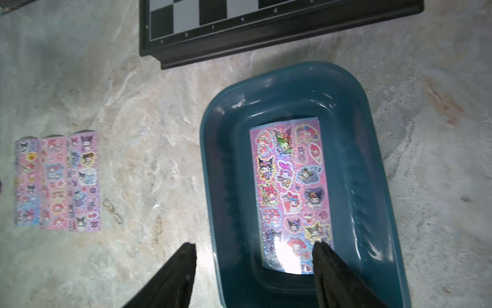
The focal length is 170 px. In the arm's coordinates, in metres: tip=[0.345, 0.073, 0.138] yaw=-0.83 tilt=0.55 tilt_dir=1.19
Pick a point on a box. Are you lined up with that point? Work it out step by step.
Box: at (373, 186)
Going straight down, the gripper lands at: (277, 199)
Error right in the picture ≈ 0.093 m
Error up in the picture ≈ 0.023 m
Picture right, in the arm's axes = (cos(yaw), sin(yaw)) = (cos(-0.83), sin(-0.83)) = (0.675, -0.738)
Picture up, in the arm's axes = (-sin(yaw), cos(yaw)) = (0.738, 0.675)
Move = error right * picture right + error up * picture up = 0.093 * (0.675, -0.738) + 0.023 * (0.738, 0.675) = (0.080, -0.053) m
Goal = tip + move = (0.345, 0.073) + (0.080, -0.053) = (0.425, 0.020) m
Length of the move = sqrt(0.080^2 + (-0.053)^2) = 0.096 m
Lined up (within 0.02 m)? 0.096 >= 0.02, so no
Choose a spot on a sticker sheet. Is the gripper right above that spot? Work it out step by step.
Sticker sheet: at (293, 192)
Going straight down, the gripper lands at: (277, 199)
Error right in the picture ≈ 0.019 m
Error up in the picture ≈ 0.009 m
Picture right, in the arm's axes = (cos(yaw), sin(yaw)) = (cos(-0.83), sin(-0.83)) = (0.675, -0.738)
Picture up, in the arm's axes = (-sin(yaw), cos(yaw)) = (0.738, 0.675)
Move = error right * picture right + error up * picture up = 0.019 * (0.675, -0.738) + 0.009 * (0.738, 0.675) = (0.019, -0.008) m
Goal = tip + move = (0.345, 0.073) + (0.019, -0.008) = (0.364, 0.065) m
Length of the move = sqrt(0.019^2 + (-0.008)^2) = 0.021 m
Lined up (within 0.02 m)? 0.021 >= 0.02, so no
